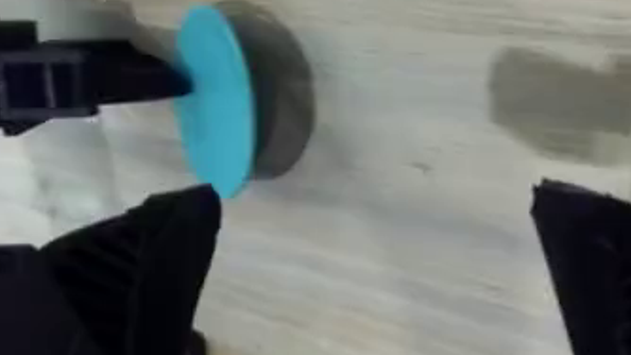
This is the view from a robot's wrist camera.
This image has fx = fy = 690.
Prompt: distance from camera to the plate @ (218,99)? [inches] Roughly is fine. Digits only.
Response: 16

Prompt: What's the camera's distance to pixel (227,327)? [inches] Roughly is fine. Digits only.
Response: 20

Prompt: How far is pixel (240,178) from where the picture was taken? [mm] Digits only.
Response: 395

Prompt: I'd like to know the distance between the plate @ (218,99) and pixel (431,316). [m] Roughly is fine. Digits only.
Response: 0.18

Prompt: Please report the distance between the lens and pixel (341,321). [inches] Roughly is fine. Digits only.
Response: 18

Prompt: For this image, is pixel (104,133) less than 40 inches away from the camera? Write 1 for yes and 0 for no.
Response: 1

